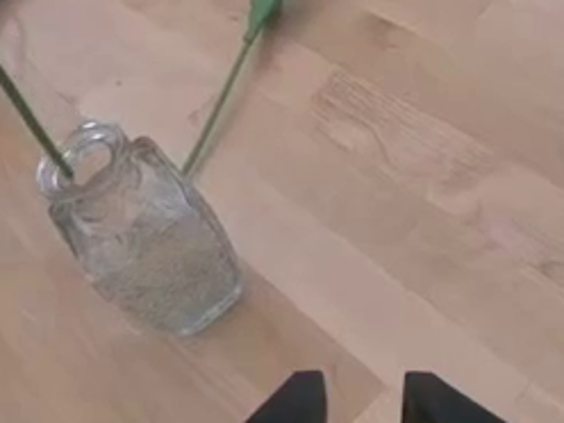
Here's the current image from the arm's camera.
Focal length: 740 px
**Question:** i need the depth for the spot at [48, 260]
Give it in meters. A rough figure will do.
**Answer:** 0.49 meters

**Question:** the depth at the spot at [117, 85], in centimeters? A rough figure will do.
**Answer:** 57 centimeters

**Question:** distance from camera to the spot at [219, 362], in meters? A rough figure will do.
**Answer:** 0.39 meters

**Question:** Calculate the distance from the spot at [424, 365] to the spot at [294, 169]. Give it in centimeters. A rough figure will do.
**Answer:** 16 centimeters

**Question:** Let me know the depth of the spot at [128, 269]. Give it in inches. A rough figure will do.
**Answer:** 14 inches

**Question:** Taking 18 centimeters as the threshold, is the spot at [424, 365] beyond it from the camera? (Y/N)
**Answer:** Y

